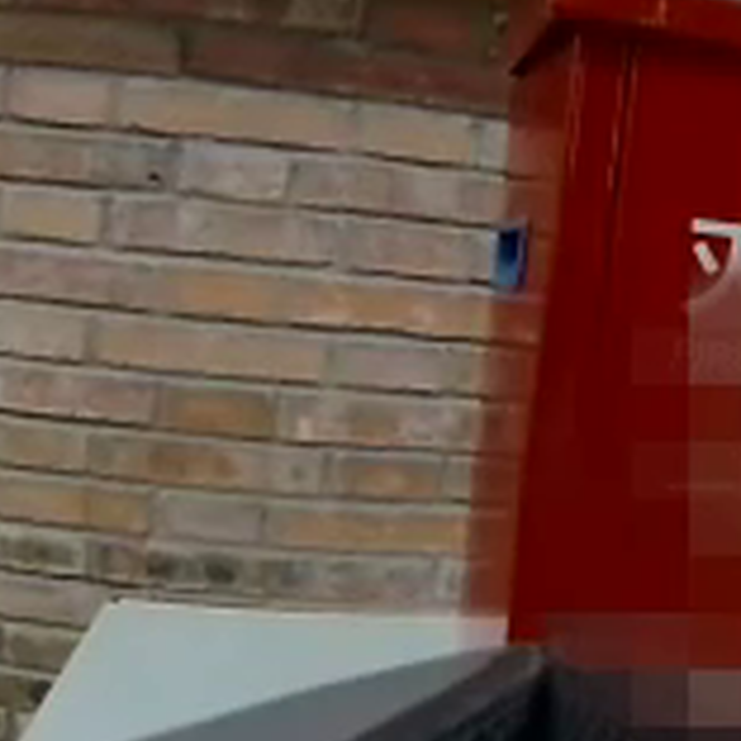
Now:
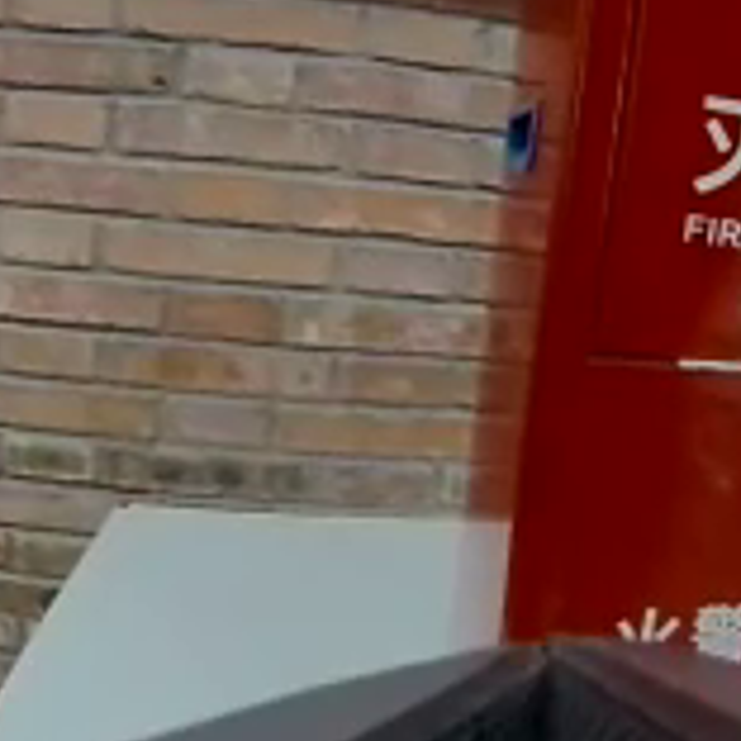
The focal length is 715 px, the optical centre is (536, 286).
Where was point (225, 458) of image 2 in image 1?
[217, 554]
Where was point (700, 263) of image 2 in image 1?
[690, 376]
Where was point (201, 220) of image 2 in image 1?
[195, 316]
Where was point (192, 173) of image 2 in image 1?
[185, 269]
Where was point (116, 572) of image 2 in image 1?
[107, 664]
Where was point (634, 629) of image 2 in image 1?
hidden
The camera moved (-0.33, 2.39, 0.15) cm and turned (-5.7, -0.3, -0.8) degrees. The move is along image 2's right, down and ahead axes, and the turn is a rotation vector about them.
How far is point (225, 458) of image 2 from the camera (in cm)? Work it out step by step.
In image 1: (217, 554)
Lens distortion: too large to triangulate
Depth ~ 72.2 cm
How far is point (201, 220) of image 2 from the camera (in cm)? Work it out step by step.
In image 1: (195, 316)
Lens distortion: too large to triangulate
Depth ~ 68.0 cm
